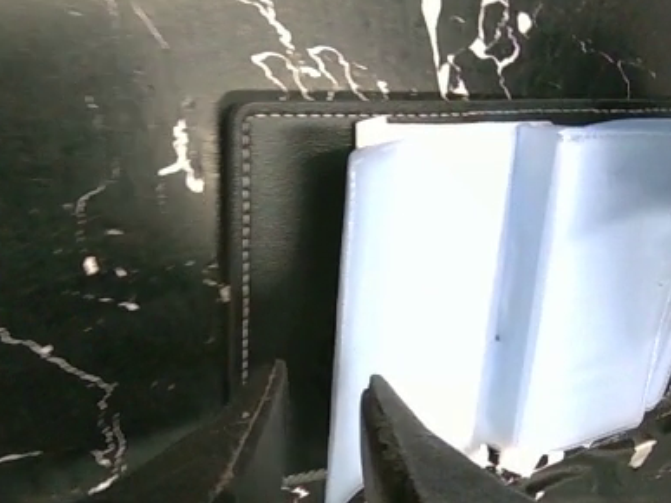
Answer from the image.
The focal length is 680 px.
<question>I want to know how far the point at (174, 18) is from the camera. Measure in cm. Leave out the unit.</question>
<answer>14.3</answer>
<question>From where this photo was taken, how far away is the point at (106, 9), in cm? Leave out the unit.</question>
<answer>13.8</answer>
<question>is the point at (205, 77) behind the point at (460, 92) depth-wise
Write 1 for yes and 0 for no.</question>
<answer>0</answer>
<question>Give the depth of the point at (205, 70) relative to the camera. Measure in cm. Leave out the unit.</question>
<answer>14.8</answer>
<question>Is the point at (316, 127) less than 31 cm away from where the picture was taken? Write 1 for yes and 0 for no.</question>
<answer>1</answer>
